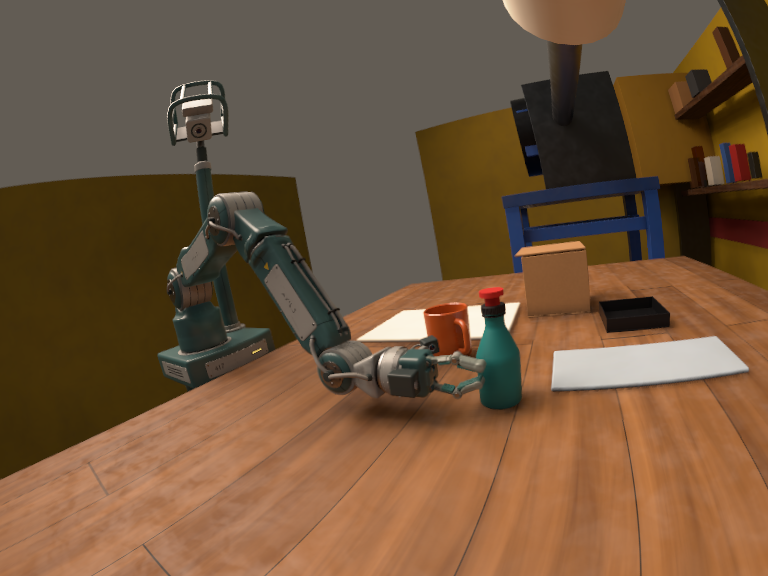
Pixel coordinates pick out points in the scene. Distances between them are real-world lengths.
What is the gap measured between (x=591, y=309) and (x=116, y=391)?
9.437 ft

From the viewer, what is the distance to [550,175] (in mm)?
1388

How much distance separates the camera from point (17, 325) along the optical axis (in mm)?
1267

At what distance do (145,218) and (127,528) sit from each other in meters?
2.740

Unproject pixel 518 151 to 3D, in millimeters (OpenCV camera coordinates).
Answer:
(1144, -1161, 2552)

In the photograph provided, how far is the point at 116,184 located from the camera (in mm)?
1994

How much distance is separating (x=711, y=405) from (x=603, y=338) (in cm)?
29.6

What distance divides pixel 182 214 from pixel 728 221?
14.400ft

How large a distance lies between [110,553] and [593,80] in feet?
6.679

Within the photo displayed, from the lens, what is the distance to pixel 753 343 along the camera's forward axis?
310mm

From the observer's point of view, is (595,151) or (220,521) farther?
(595,151)

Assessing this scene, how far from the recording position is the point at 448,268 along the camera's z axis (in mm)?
3093

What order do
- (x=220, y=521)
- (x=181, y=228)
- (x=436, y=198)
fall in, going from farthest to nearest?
(x=436, y=198) > (x=181, y=228) > (x=220, y=521)

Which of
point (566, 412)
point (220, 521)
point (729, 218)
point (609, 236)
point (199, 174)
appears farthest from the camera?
point (609, 236)

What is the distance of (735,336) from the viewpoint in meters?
0.356

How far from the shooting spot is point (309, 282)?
0.513 metres

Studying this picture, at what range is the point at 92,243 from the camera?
1830 mm

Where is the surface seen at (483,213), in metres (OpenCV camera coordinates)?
(0.874, -0.654, 2.825)

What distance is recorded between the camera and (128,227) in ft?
6.903

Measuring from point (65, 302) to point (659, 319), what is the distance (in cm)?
299.3

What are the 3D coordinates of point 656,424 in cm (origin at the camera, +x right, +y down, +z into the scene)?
(30.8, 15.4, 27.1)

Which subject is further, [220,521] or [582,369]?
[582,369]

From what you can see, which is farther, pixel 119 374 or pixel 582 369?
pixel 119 374
